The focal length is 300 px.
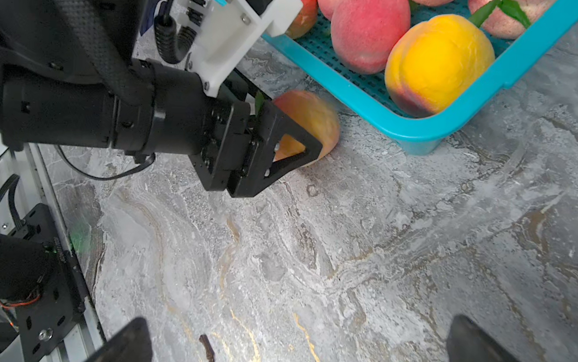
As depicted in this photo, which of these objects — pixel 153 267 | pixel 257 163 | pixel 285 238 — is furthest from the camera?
pixel 153 267

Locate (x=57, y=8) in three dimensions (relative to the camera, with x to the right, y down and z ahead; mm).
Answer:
(-100, -70, 132)

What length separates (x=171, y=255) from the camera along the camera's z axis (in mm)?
338

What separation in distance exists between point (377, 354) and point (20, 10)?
27.9 centimetres

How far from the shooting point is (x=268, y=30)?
213mm

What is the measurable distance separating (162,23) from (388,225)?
0.220 m

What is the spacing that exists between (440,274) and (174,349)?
0.245 m

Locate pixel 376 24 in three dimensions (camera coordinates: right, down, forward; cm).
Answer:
(7.8, -12.9, 25.6)

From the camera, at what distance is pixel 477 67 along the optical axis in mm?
210

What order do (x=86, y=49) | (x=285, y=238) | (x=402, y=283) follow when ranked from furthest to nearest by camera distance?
1. (x=285, y=238)
2. (x=402, y=283)
3. (x=86, y=49)

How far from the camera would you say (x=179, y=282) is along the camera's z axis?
0.321 meters

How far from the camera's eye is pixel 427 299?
0.749 ft

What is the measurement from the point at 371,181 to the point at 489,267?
11.0cm

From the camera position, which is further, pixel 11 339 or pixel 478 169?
pixel 11 339

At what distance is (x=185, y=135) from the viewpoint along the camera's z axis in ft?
0.681

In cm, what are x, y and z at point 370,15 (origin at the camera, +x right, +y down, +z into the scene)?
(7.2, -13.7, 25.5)

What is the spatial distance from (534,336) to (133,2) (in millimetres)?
299

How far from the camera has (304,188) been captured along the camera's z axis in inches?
11.98

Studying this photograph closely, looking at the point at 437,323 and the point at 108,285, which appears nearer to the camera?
the point at 437,323

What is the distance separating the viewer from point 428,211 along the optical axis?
25.0cm

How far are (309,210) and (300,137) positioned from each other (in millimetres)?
82

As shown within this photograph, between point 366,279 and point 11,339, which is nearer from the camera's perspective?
point 366,279

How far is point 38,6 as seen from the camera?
0.131 metres
